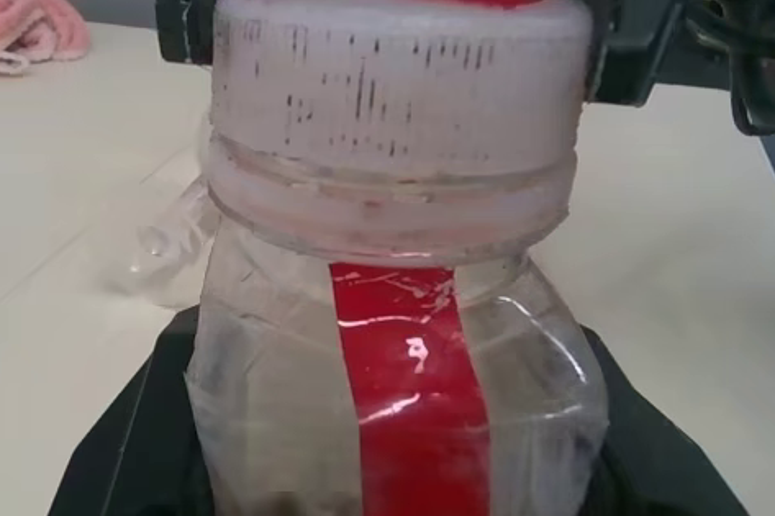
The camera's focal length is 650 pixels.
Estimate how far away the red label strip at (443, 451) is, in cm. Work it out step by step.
True span ~ 1.1 cm
Edges: (362, 460), (489, 447)
Span in the image = sqrt((489 - 362)**2 + (460 - 447)**2) = 128 px
Distance = focal length * true span / span in the image = 650 * 1.1 / 128 = 5.6 cm
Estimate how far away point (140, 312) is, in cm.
31.6
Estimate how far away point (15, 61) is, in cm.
58.7
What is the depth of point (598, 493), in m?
0.061
